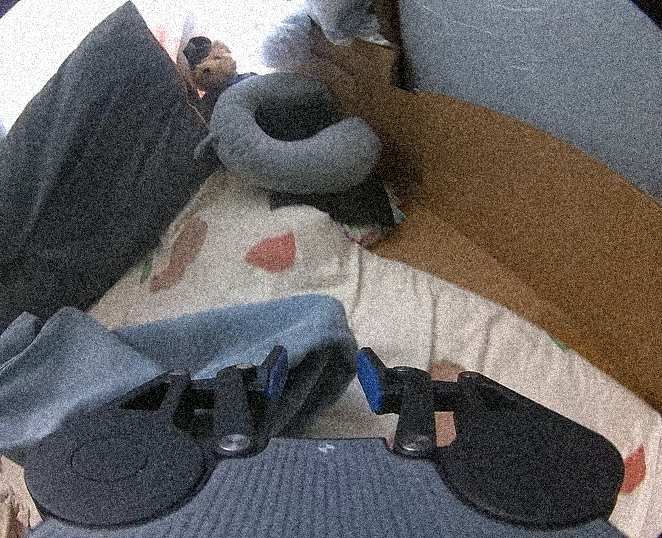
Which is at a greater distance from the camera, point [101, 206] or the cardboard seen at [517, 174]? point [101, 206]
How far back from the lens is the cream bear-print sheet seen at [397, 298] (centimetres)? 40.1 cm
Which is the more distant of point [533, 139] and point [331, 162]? point [331, 162]
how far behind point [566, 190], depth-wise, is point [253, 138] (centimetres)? 16.2 cm
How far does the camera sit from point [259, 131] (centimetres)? 45.6 cm
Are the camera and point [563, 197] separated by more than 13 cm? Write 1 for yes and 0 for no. 1
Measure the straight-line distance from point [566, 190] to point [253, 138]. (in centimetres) 45.4 cm
